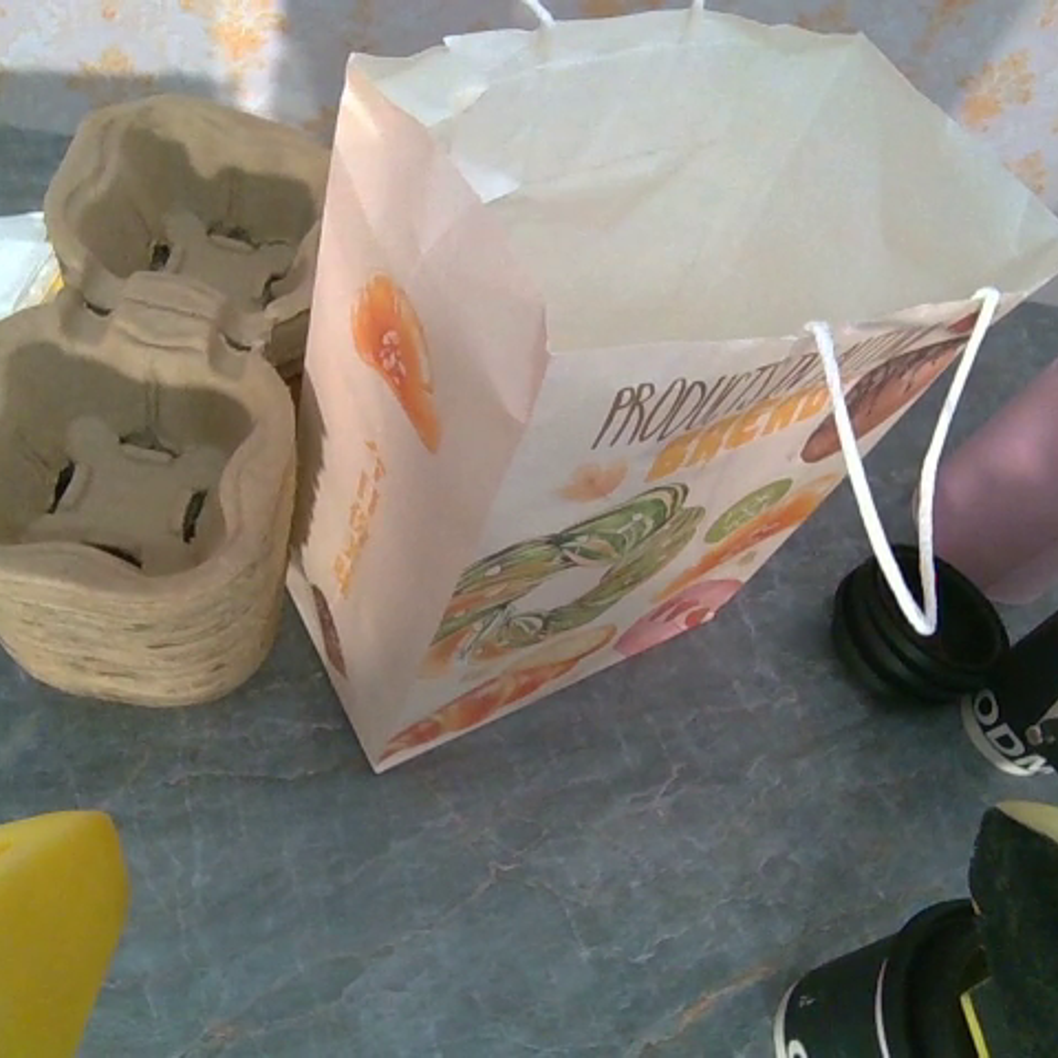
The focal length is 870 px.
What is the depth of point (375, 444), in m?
0.273
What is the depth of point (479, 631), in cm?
28.7
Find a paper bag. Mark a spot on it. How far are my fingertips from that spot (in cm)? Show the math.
Where the fingertips would meet: pixel (542, 852), depth ~ 9.4 cm
Paper bag: pixel (587, 441), depth ~ 20.5 cm
Forward = object depth - fingertip depth = 20.5 - 9.4 = 11.1 cm
Right of the fingertips ~ 1.2 cm
Down from the fingertips ~ -5.6 cm
Distance = sqrt(forward**2 + right**2 + down**2) = sqrt(11.1**2 + 1.2**2 + (-5.6)**2) = 12.5 cm
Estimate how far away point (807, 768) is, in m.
0.455
